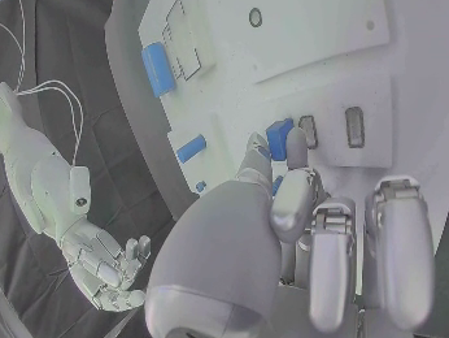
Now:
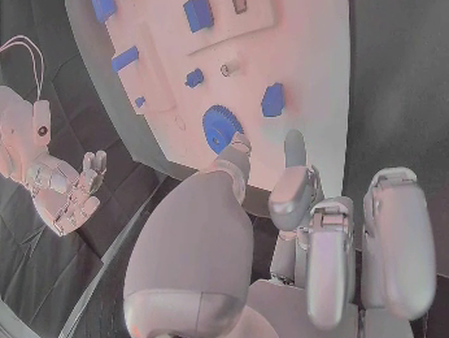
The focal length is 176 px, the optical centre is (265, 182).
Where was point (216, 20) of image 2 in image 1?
[320, 144]
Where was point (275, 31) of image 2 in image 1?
[386, 169]
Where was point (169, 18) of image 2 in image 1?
[251, 120]
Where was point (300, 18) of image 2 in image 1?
[413, 163]
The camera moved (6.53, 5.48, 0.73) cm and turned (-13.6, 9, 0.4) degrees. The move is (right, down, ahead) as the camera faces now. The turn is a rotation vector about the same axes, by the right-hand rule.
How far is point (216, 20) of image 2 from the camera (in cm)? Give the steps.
Same point in image 1: (320, 144)
Lens distortion: too large to triangulate
Depth by eye ≈ 12.4 cm
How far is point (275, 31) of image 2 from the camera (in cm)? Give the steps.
Same point in image 1: (386, 169)
Lens distortion: too large to triangulate
Depth by eye ≈ 11.7 cm
